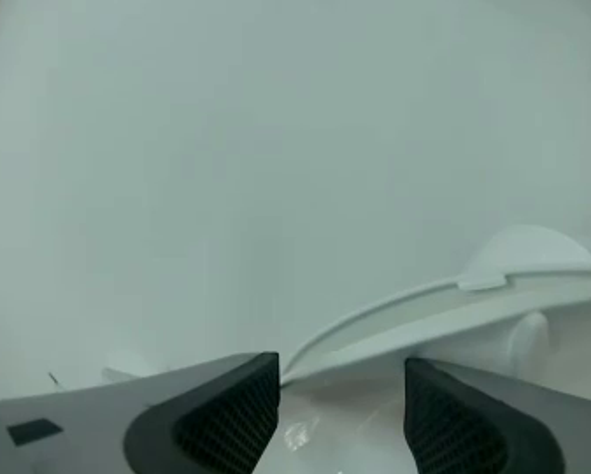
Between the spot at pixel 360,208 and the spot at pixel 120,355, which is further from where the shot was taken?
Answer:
The spot at pixel 120,355.
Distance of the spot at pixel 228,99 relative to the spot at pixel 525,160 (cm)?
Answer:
54.8 cm.
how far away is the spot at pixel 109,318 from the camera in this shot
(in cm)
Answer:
52.3 cm.
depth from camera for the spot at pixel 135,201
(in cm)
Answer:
48.1 cm.
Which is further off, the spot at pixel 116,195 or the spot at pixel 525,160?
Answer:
The spot at pixel 116,195.
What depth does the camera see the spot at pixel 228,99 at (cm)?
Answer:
43.2 cm.
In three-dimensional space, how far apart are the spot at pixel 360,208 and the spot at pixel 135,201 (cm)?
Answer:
41.7 cm.
